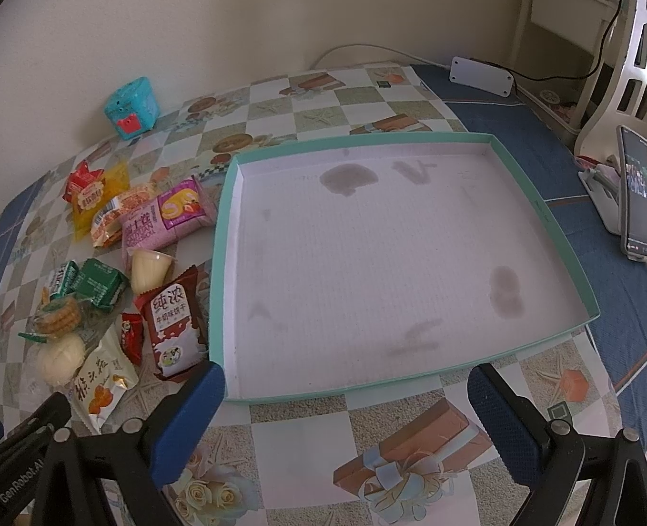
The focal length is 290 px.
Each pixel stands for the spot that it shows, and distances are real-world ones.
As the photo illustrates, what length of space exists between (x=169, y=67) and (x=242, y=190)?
1.179 ft

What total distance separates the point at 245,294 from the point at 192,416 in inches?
5.94

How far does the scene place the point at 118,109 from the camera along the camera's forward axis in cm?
35.1

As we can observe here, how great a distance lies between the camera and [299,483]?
0.484 ft

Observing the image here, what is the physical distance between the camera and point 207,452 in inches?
6.40

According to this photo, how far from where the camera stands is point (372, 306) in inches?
8.30

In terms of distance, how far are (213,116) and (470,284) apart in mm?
429

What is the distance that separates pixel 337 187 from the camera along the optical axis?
0.279m

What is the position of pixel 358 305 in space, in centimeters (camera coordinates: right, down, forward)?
(2.6, 3.1, 21.2)

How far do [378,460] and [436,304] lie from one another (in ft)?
0.395

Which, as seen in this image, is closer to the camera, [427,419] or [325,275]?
[427,419]

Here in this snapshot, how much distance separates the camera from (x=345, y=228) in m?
0.251

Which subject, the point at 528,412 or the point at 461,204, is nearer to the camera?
the point at 528,412

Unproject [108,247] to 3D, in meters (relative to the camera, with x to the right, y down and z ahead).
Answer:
(-0.252, -0.022, 0.275)

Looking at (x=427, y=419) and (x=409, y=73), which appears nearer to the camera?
(x=427, y=419)

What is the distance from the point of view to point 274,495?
0.471ft

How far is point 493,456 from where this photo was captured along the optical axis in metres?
0.137
